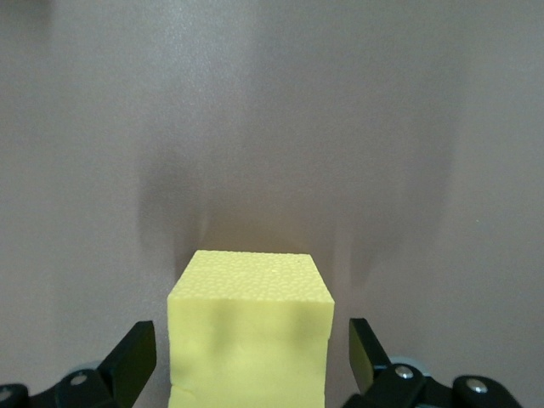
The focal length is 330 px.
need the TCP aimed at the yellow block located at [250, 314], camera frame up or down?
up

